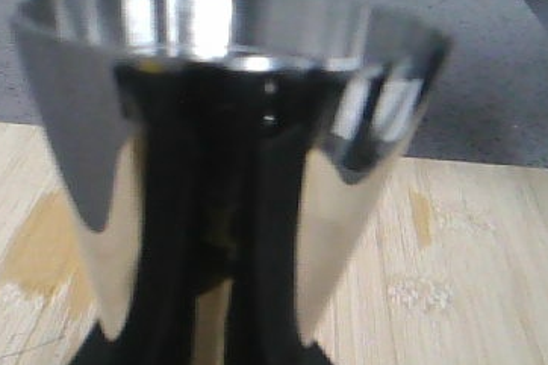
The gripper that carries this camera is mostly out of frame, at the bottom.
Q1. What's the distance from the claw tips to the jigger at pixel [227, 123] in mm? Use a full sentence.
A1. The straight-line distance between the gripper tips and the jigger at pixel [227, 123] is 68 millimeters.

